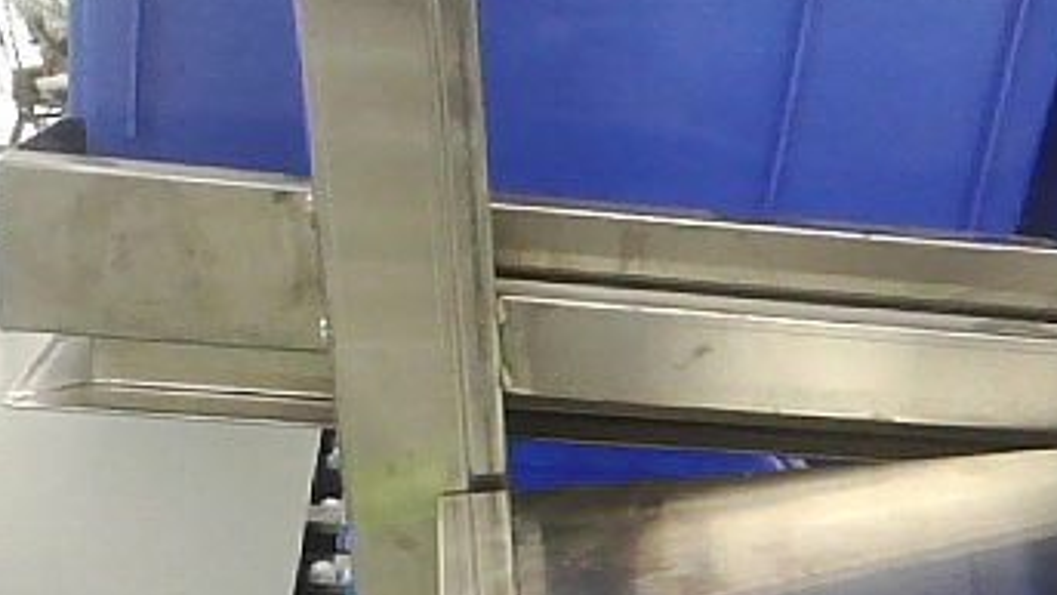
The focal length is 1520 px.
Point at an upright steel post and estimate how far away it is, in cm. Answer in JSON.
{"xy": [386, 106], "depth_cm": 51.4}
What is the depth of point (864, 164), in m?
0.691
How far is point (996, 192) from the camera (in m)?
0.704
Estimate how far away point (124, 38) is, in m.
0.626
